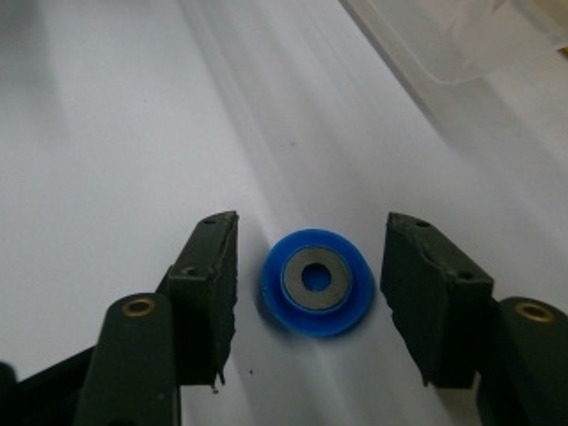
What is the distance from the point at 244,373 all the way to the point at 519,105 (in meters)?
0.131

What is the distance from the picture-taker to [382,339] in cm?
10.4

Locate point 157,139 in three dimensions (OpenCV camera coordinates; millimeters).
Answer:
(-44, -25, 131)

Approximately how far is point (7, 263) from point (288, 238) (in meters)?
0.083

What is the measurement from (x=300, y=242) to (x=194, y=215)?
0.114 feet

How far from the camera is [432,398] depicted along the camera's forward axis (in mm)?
98

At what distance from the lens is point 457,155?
5.15 inches

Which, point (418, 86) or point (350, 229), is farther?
point (418, 86)

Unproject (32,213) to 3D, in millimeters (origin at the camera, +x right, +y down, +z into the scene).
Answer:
(-79, 0, 118)

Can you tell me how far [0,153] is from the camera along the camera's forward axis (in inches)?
5.02

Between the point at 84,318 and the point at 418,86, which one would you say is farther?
the point at 418,86

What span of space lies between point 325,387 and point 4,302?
3.60 inches

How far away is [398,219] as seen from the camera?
0.294 ft

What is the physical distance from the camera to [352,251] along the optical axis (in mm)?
107

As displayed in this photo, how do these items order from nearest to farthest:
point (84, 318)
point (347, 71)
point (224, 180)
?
1. point (84, 318)
2. point (224, 180)
3. point (347, 71)

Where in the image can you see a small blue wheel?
[316, 281]

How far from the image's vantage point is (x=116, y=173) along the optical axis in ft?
0.410

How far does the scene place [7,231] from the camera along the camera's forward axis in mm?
115
